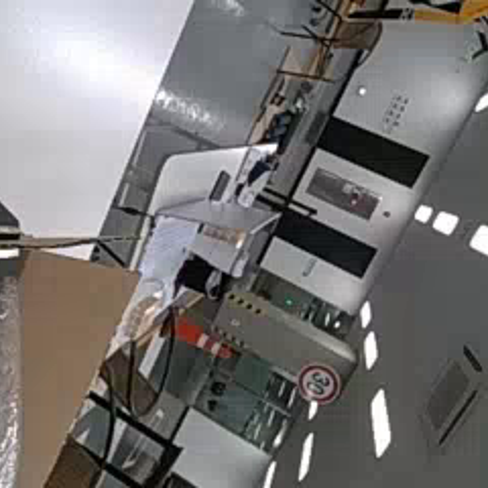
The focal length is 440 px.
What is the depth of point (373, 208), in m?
9.905
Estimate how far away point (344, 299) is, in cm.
1034.3
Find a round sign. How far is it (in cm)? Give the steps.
Location: (320, 381)
Edges: (297, 384), (340, 384)
Span in the image = 340 − 297 = 43 px
Physical span ≈ 45.4 cm
Distance = focal length × physical span ÷ span in the image = 440 × 45.4 ÷ 43 = 464.6 cm
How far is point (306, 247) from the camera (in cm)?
1052.4
